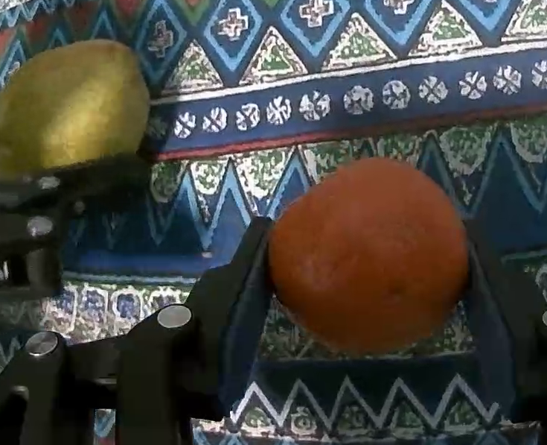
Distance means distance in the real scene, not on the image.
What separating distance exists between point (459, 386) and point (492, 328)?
0.210ft

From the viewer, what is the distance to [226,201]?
0.577 feet

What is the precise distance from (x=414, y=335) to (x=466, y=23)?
11.9 centimetres

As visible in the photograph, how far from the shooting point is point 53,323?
194mm

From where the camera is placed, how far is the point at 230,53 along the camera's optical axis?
182 mm

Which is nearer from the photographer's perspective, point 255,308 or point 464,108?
point 255,308

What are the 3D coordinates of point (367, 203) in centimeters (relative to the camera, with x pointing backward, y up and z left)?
(-9.6, 0.4, -2.0)

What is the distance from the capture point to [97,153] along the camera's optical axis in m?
0.156

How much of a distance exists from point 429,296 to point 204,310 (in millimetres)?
45

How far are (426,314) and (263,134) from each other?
10.4cm

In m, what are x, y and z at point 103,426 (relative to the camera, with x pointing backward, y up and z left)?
(-0.174, -0.090, 0.075)

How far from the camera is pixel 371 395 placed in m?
0.144

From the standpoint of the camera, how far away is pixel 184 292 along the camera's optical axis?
176mm

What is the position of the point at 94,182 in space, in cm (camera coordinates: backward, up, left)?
(-14.3, 1.0, 5.9)

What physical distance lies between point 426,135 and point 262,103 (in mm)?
65

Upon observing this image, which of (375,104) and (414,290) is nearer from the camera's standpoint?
(414,290)

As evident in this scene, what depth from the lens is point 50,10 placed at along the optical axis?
0.215m

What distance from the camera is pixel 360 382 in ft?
0.480

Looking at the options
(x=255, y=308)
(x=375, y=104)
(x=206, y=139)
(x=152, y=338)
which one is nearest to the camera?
(x=152, y=338)

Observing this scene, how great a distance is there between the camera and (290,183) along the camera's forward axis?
0.550 ft

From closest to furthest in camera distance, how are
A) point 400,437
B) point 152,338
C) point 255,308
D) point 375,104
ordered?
point 152,338
point 255,308
point 400,437
point 375,104

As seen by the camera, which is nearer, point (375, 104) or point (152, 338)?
point (152, 338)

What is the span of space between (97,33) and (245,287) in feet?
0.562
